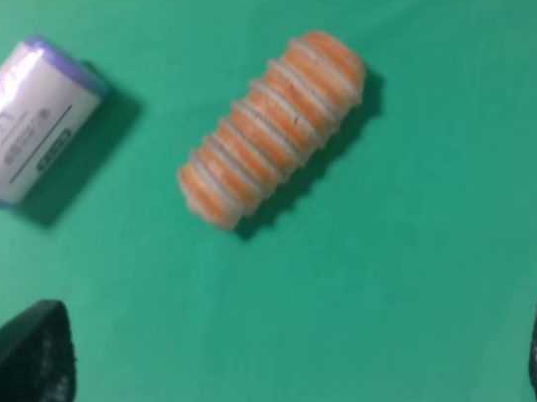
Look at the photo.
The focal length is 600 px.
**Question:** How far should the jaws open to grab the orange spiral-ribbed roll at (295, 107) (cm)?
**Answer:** 5.9

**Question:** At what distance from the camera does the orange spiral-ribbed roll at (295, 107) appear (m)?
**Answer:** 0.373

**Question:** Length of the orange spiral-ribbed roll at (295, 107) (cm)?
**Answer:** 14.1

